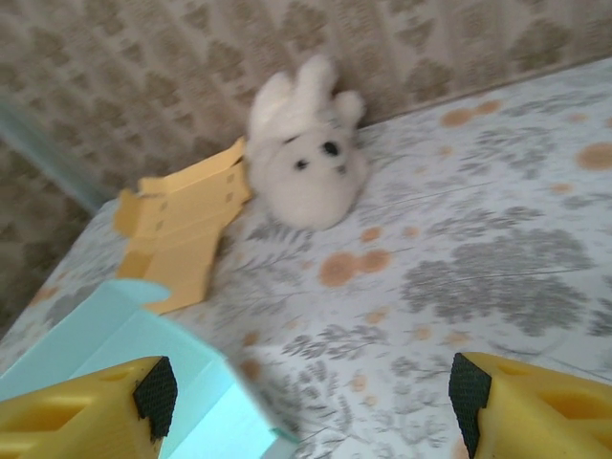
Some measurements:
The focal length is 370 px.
Prompt: What's the depth to the spot at pixel (201, 313)?
Response: 46.4 cm

Prompt: What's the depth to the box at pixel (115, 335)?
Response: 26.6 cm

Prompt: What's the depth to the spot at pixel (253, 63)?
Response: 57.8 cm

Prompt: What's the depth to the spot at pixel (202, 388)?
Response: 34.2 cm

Prompt: What's the depth to the spot at pixel (365, 393)?
Response: 31.0 cm

Prompt: What's the depth to the spot at pixel (540, 268)?
Response: 31.4 cm

Prompt: Length of the straight line joining the box at pixel (115, 335) and the spot at pixel (201, 313)?
Response: 19.9 cm

